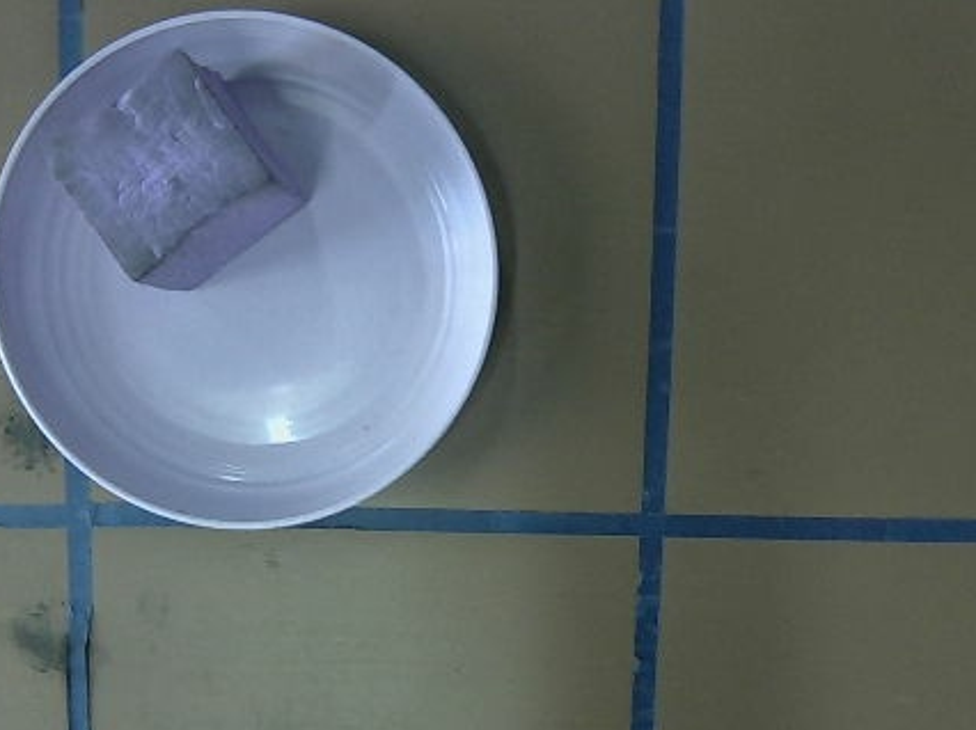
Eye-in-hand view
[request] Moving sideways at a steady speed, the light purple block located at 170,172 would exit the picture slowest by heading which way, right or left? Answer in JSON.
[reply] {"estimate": "right"}
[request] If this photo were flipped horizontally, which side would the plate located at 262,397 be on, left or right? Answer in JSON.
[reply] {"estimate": "right"}
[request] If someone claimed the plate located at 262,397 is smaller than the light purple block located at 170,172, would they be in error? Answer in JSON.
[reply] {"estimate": "yes"}
